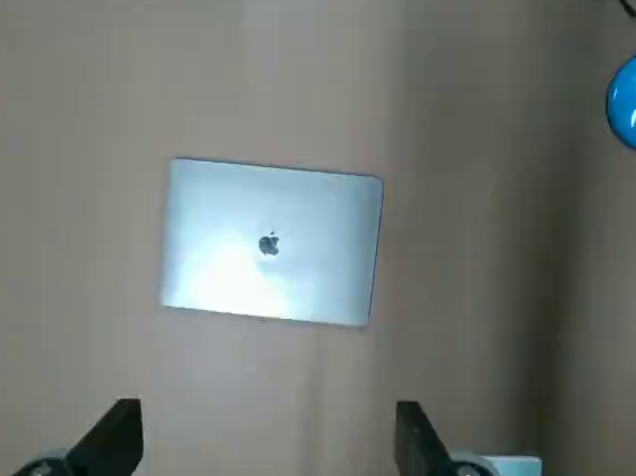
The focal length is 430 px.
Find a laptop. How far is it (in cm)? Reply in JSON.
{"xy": [276, 243], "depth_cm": 62.9}
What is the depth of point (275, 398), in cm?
64.8
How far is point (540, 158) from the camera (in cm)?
60.8
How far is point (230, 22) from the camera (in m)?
0.608
